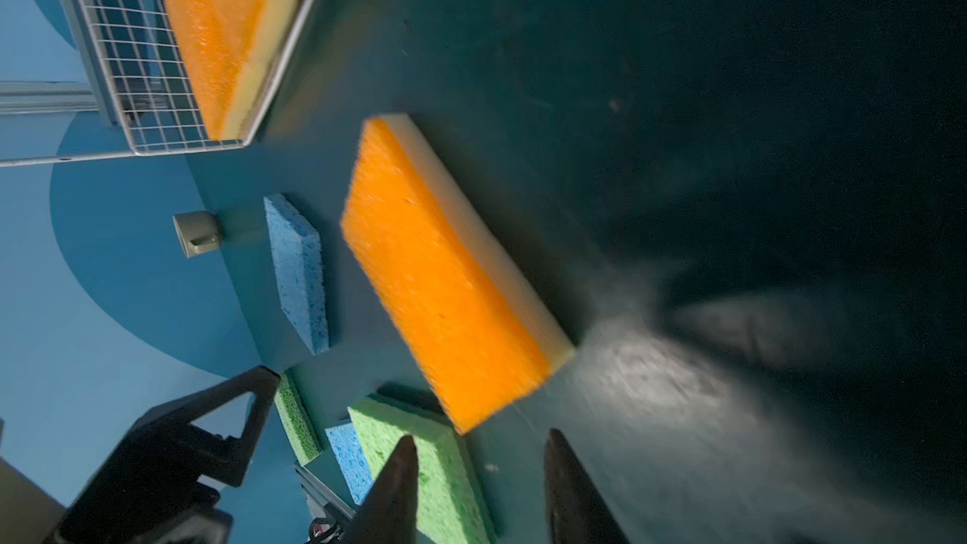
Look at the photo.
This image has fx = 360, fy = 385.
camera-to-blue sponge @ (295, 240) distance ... 278 mm
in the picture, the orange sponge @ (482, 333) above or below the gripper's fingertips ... Above
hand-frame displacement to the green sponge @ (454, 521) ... 8 mm left, 122 mm down, 47 mm forward
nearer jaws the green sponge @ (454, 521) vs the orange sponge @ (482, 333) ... The orange sponge
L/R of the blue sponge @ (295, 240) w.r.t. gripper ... Left
